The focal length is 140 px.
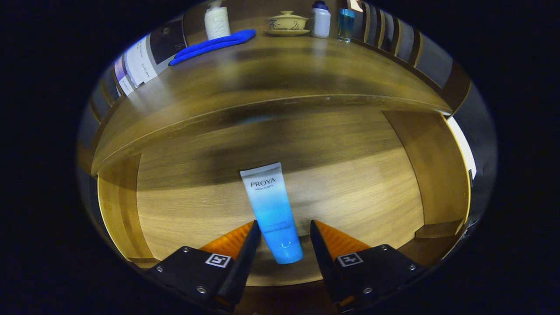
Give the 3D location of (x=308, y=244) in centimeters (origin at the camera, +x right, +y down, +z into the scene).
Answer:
(2.7, 10.3, 13.3)

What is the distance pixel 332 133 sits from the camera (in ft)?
0.60

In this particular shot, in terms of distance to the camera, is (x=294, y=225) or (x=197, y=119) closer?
(x=197, y=119)

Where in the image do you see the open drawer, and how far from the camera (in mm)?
(350, 192), 155 mm

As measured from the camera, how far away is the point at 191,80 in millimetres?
77

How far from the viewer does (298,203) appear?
0.495ft

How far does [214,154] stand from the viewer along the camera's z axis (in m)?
0.17

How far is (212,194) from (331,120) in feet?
0.64

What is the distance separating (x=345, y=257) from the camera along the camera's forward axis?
0.06 meters

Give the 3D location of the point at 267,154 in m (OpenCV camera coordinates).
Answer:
(-0.018, -0.013, 0.171)

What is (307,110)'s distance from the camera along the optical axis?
0.06 metres

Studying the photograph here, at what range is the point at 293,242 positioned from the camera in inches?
4.64

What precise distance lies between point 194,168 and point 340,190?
7.37 inches

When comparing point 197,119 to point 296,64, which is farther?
point 296,64

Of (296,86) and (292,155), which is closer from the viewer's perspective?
(296,86)

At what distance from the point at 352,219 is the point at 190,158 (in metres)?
0.23

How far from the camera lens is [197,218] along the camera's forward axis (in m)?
0.14

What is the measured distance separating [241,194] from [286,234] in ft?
0.23
